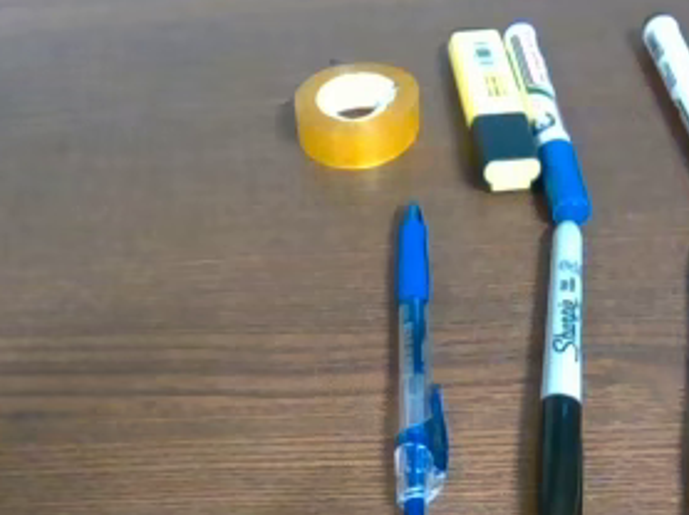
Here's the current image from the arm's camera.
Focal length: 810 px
need width of the tape roll
Measure in centimeters. Format: JSON
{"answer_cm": 5.3}
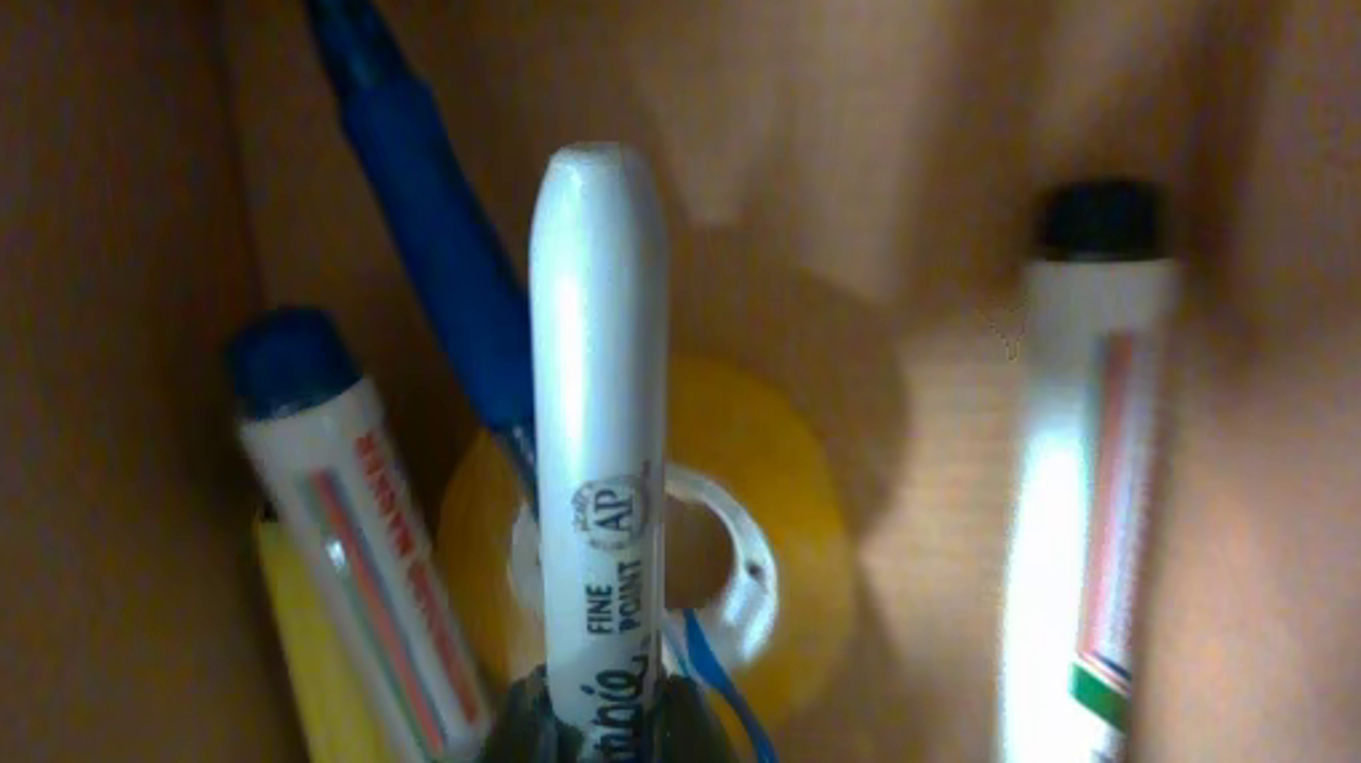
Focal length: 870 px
need width of the blue cap located at 289,364
Measure in centimeters. Format: JSON
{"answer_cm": 1.2}
